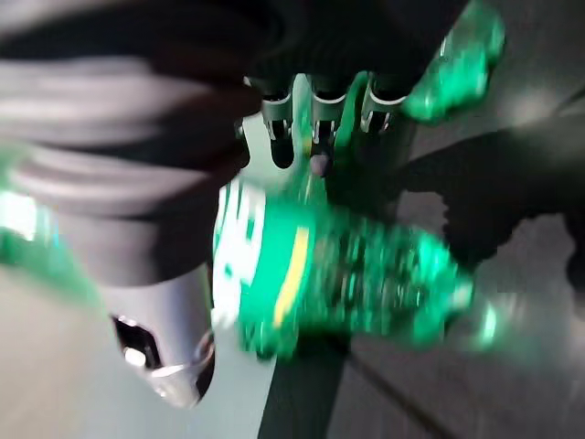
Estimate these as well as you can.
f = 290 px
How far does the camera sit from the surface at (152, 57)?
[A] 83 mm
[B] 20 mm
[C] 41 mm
[C]
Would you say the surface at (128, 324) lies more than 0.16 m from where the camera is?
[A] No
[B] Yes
[A]
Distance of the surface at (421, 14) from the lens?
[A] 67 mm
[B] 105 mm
[A]
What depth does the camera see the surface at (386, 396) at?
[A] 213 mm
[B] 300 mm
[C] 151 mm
[A]
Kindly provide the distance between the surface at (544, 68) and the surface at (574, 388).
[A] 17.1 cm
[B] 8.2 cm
[A]
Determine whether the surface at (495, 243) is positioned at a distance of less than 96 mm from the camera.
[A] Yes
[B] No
[B]
